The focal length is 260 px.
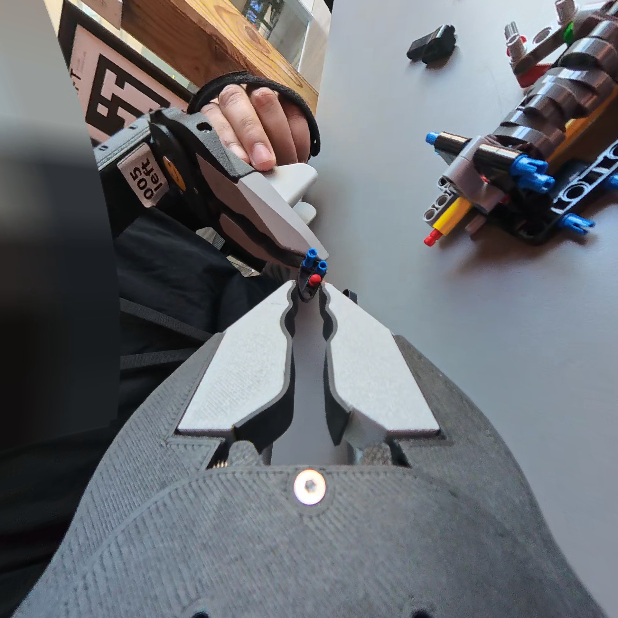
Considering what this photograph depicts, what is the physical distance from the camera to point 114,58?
585 millimetres

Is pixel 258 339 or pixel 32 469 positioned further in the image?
pixel 32 469

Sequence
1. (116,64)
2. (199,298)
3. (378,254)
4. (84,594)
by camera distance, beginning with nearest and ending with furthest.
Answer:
(84,594), (378,254), (199,298), (116,64)

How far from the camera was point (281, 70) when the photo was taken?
841 mm

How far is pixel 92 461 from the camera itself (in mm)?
237

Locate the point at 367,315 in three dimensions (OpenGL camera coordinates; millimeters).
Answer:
(24, -3, -106)

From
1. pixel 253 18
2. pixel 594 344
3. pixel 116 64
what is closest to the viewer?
pixel 594 344

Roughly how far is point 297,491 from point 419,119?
0.23m

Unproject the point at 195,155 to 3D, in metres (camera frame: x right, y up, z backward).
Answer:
(-0.070, 0.095, -0.161)

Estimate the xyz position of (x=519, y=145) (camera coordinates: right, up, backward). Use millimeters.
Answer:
(77, 59, -94)

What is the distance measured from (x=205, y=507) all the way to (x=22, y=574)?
1.001 feet

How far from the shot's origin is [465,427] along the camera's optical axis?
6.5 centimetres

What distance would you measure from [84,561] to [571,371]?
0.441 ft

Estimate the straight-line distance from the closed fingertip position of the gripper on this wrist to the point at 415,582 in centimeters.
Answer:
12.8

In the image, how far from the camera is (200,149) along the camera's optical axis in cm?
15.1

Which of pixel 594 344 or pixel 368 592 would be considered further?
pixel 594 344

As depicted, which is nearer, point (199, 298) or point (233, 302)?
point (199, 298)

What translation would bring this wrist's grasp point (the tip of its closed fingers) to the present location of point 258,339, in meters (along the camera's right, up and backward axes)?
(-0.018, -0.025, 0.060)

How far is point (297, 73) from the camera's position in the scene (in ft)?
2.94

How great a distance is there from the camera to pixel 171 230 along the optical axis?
0.36 m

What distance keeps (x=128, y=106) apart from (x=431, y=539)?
92.4 centimetres

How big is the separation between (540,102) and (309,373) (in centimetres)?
17.6

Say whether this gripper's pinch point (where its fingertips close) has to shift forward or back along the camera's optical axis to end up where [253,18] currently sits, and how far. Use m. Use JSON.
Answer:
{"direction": "forward", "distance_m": 3.293}

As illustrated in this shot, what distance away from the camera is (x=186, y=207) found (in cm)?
39.1

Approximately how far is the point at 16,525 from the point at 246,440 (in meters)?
0.29

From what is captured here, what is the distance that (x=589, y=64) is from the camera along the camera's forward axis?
0.279 feet

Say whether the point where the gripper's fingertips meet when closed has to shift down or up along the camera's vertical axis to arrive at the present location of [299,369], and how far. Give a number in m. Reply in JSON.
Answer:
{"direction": "down", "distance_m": 0.061}
